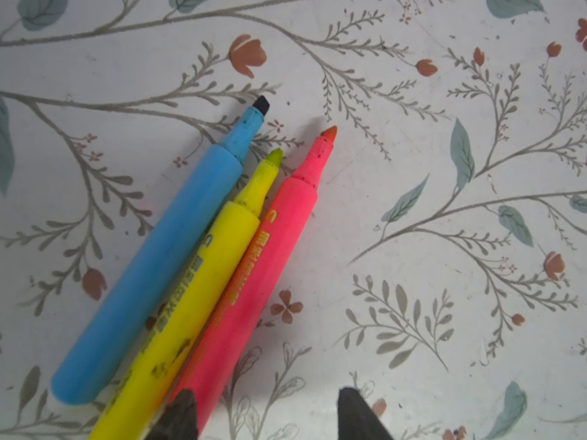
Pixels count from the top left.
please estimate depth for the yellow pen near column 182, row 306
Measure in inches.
3.9 inches.
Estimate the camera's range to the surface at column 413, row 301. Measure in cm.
13.5 centimeters.
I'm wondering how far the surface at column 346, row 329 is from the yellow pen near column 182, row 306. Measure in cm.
6.7 centimeters.
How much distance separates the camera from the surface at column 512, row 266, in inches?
5.8 inches.
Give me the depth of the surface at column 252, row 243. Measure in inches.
4.4 inches.
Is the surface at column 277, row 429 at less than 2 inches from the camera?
No.
